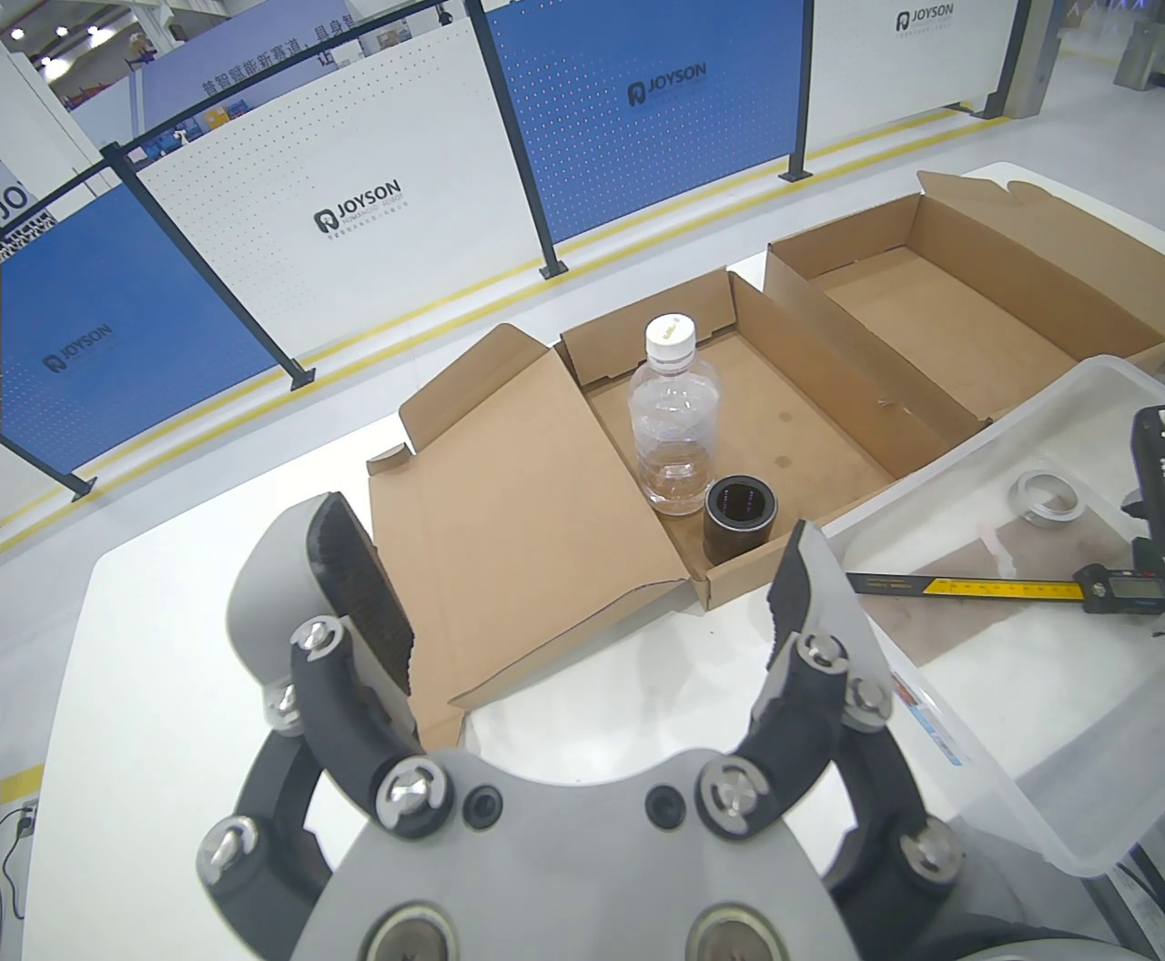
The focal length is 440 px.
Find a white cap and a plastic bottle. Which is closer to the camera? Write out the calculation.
White cap: pixel (673, 331), depth ≈ 26.3 cm
Plastic bottle: pixel (673, 401), depth ≈ 29.6 cm
Comparison: 26.3 < 29.6
Answer: white cap
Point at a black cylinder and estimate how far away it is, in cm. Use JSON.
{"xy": [742, 505], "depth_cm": 33.7}
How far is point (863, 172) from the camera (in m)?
2.114
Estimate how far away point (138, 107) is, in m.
1.386
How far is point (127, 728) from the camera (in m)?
0.409
